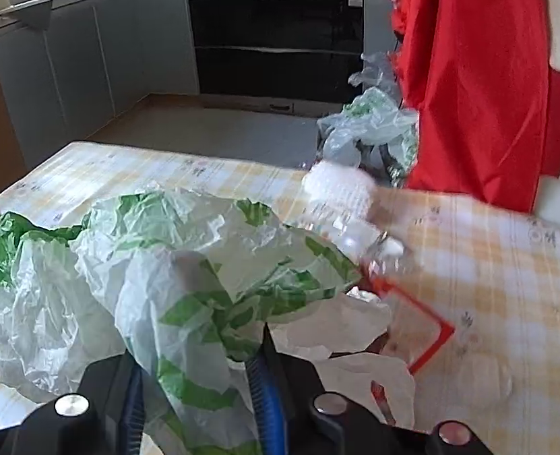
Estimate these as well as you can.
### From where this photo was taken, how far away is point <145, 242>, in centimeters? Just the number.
11.4

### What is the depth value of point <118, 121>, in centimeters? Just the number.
211.5

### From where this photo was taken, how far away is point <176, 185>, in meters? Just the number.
0.705

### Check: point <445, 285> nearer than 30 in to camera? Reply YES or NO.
YES

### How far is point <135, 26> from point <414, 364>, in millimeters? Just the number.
2234

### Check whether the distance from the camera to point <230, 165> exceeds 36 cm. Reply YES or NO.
YES

